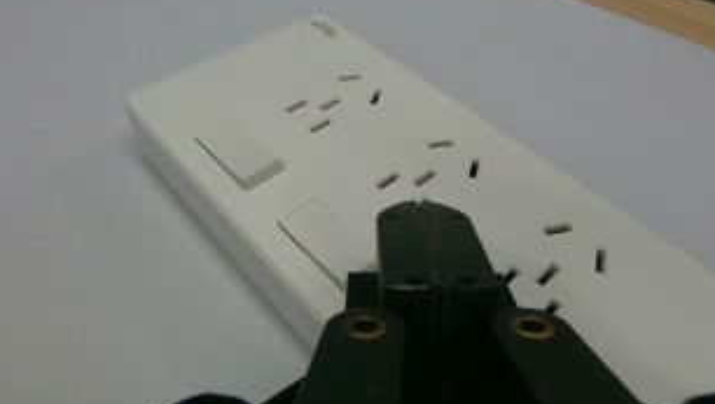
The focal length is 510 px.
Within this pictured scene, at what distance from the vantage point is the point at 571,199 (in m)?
0.144

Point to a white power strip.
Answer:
(487,223)

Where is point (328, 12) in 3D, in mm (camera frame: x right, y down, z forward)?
(-14, -94, 255)

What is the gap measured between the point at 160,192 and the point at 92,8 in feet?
0.444

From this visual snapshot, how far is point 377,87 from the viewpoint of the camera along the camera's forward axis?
17.6 cm

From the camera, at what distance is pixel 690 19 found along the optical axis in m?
0.297

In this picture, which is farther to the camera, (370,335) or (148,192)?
(148,192)

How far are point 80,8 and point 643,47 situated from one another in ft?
0.900

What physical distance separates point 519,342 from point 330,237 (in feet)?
0.241

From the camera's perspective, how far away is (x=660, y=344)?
0.379 feet

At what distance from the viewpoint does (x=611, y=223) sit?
139 mm

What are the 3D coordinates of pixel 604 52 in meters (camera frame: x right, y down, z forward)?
(0.117, -0.071, 0.237)

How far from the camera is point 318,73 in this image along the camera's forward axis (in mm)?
180

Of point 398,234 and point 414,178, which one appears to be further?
point 414,178

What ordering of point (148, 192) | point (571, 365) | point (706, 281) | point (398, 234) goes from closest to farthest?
point (571, 365), point (398, 234), point (706, 281), point (148, 192)

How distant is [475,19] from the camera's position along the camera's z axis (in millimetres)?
253

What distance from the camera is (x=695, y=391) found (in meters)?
0.108

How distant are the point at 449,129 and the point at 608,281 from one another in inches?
2.60
